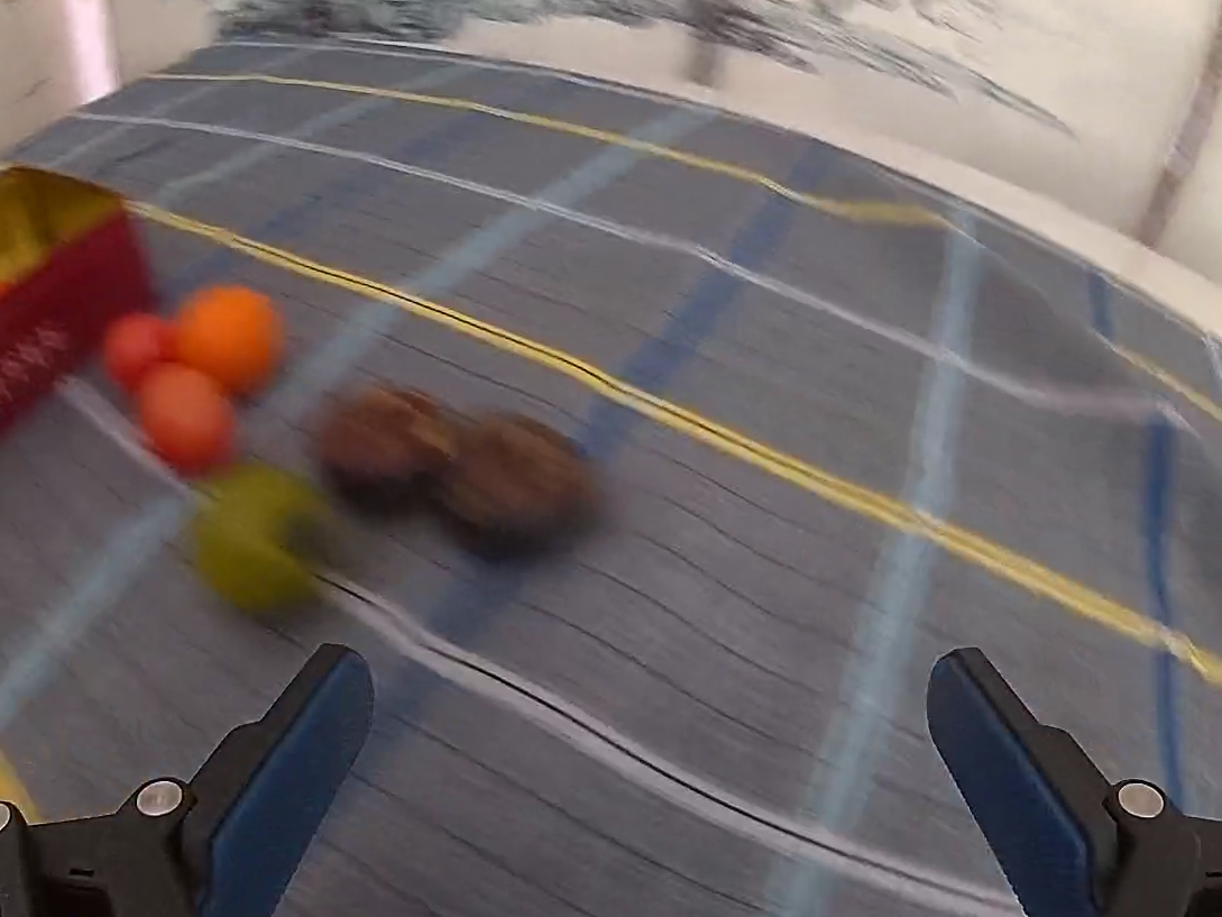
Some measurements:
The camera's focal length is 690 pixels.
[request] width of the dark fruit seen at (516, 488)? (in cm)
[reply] 3.9
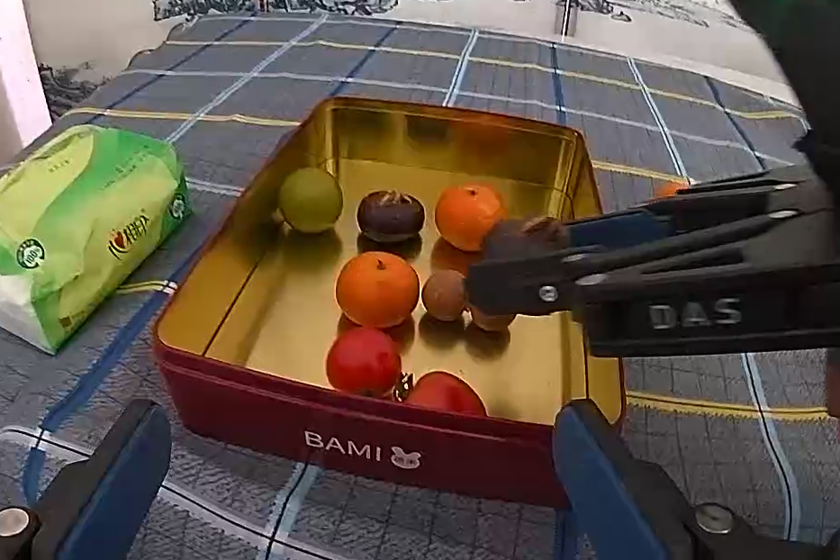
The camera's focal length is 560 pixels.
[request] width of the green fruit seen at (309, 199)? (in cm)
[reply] 3.6
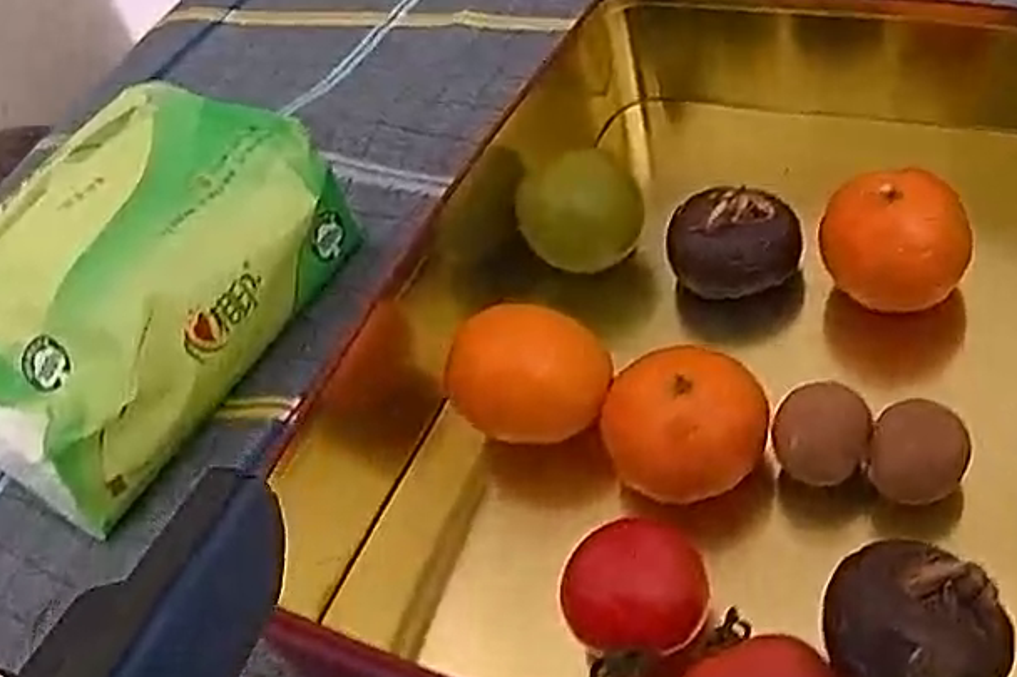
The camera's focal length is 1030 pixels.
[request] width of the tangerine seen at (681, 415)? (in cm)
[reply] 3.8
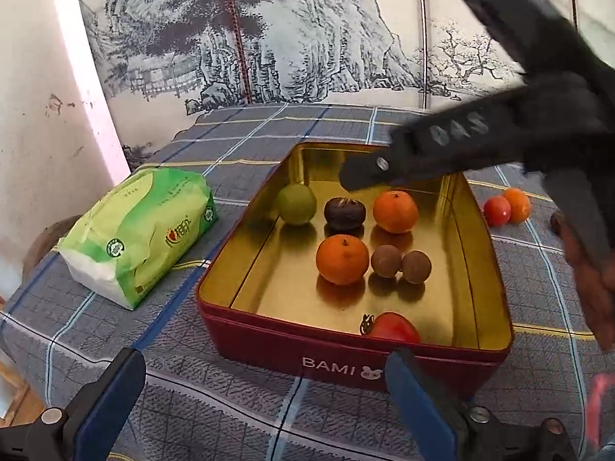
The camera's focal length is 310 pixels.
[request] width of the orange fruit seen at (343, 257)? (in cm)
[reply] 3.8
